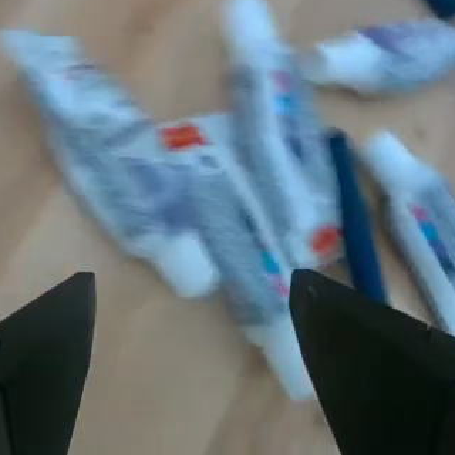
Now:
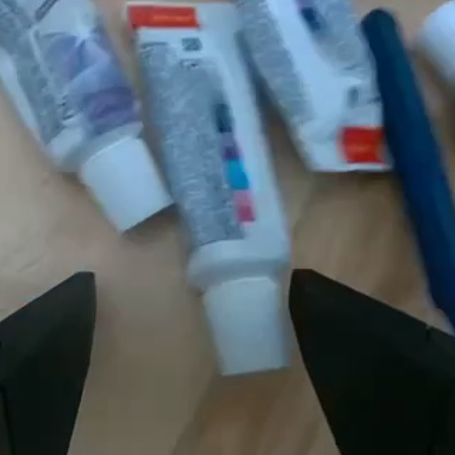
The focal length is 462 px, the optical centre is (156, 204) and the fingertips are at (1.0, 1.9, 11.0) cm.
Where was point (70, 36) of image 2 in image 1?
[143, 161]
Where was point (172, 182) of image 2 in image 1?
[218, 269]
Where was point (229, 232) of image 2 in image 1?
[273, 307]
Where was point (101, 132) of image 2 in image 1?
[175, 236]
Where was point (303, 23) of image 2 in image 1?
[290, 150]
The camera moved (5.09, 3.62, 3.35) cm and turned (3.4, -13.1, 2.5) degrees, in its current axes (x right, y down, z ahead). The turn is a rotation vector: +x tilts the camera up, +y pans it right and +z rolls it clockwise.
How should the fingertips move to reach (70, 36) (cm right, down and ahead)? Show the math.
Match in image 1: (143, 161)
Lens distortion: small
With the camera's turn undone = (143, 161) rotated by (-3.4, 13.1, -2.5) degrees = (248, 186)
Disparity in x = 248 - 70 = 178 px
Pixels from centre = 248 - 156 = 92 px
Depth = (focal length * move right - pixels from centre * move ahead) / disparity = (462 * 5.09 - 92 * 3.35) / 178 = (2351.58 - 308.2) / 178 = 2043.38 / 178 = 11.5 cm
Right of the camera = (x - centre x) * depth / focal length = (70 - 156) * 11.5 / 462 = -2.1 cm
Down from the camera = (y - centre y) * depth / focal length = (36 - 204) * 11.5 / 462 = -4.2 cm
From the fingertips = (right, down, depth) - fingertips = (-2.1, -4.2, 11.5) - (1.0, 1.9, 11.0) = (-3.1, -6.1, 0.5) cm
Between the fingers? no
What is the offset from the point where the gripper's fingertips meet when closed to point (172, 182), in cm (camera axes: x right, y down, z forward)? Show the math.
Match in image 1: (218, 269)
Lens distortion: small
With the camera's turn undone = (218, 269) rotated by (-3.4, 13.1, -2.5) degrees = (336, 297)
Disparity in x = 336 - 172 = 164 px
Pixels from centre = 336 - 156 = 180 px
Depth = (focal length * move right - pixels from centre * move ahead) / disparity = (462 * 5.09 - 180 * 3.35) / 164 = (2351.58 - 603) / 164 = 1748.58 / 164 = 10.7 cm
Right of the camera = (x - centre x) * depth / focal length = (172 - 156) * 10.7 / 462 = 0.4 cm
Down from the camera = (y - centre y) * depth / focal length = (182 - 204) * 10.7 / 462 = -0.5 cm
From the fingertips = (right, down, depth) - fingertips = (0.4, -0.5, 10.7) - (1.0, 1.9, 11.0) = (-0.6, -2.4, -0.3) cm
Between the fingers? no
